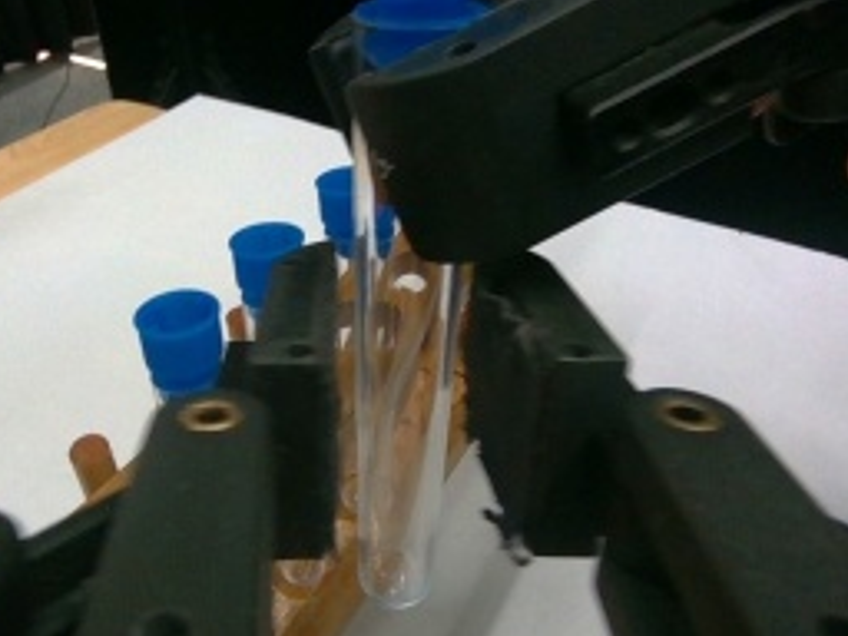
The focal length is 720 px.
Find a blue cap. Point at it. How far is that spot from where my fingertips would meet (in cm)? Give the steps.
Where the fingertips would meet: at (404, 321), depth ≈ 11.2 cm
Blue cap: at (180, 319), depth ≈ 14.0 cm
Forward = object depth - fingertip depth = 14.0 - 11.2 = 2.8 cm
Right of the fingertips ≈ -4.1 cm
Down from the fingertips ≈ 0.1 cm
Straight-line distance = sqrt(forward^2 + right^2 + down^2) = sqrt(2.8^2 + (-4.1)^2 + 0.1^2) = 5.0 cm
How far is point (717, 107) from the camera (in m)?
0.076
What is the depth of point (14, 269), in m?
0.368
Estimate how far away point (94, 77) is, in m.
2.223
